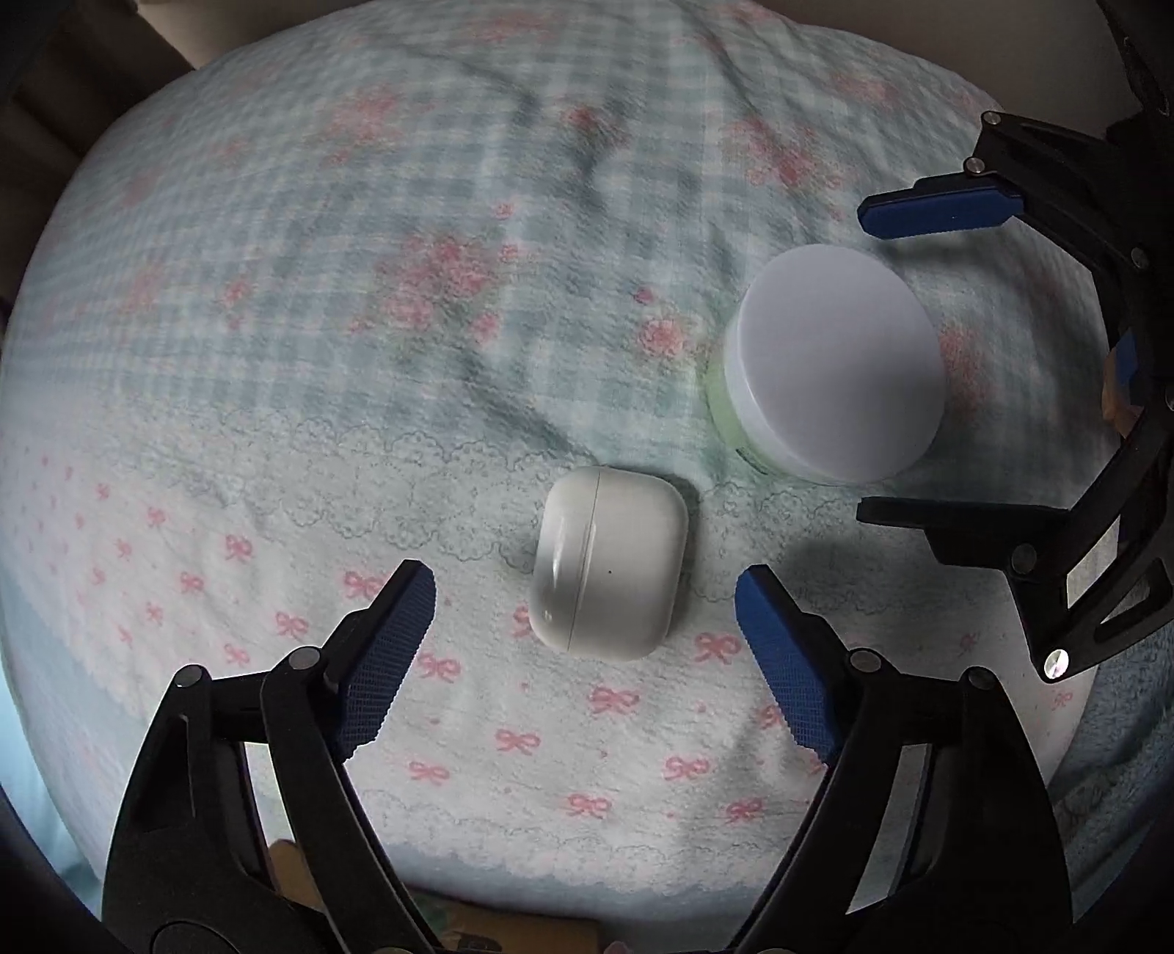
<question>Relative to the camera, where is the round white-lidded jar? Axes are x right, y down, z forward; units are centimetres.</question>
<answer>(6.5, -2.2, 10.3)</answer>
